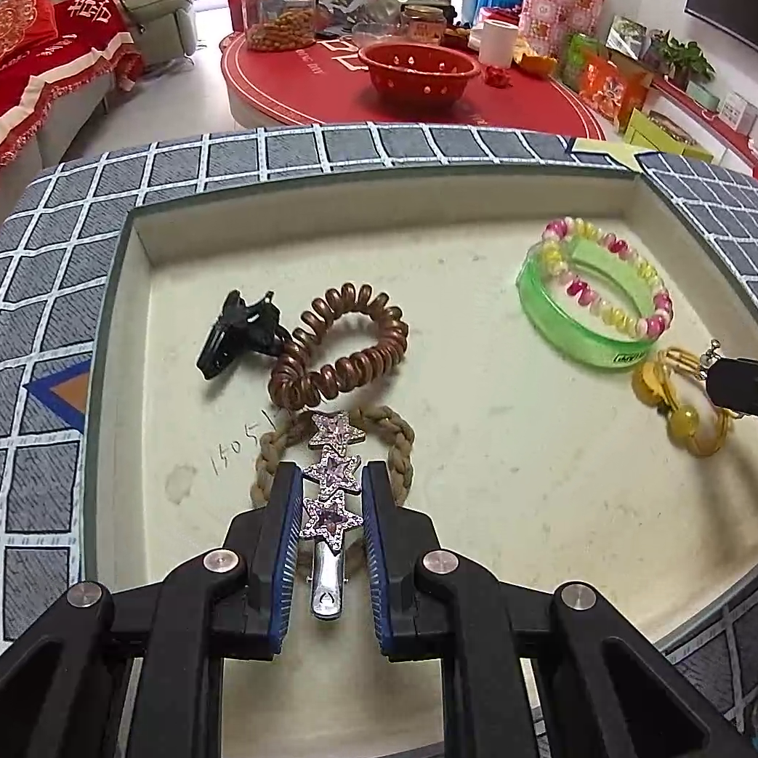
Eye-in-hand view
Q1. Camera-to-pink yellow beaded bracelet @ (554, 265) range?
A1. The pink yellow beaded bracelet @ (554, 265) sits about 6.7 in away.

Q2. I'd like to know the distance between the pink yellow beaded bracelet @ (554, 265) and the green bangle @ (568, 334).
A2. That's roughly 1.2 in.

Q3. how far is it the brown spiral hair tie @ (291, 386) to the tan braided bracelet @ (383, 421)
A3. ~1.3 in

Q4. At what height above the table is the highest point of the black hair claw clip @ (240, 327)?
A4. Its top is 0.9 in up.

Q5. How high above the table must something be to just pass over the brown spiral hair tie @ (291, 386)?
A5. It reaches 1.0 in.

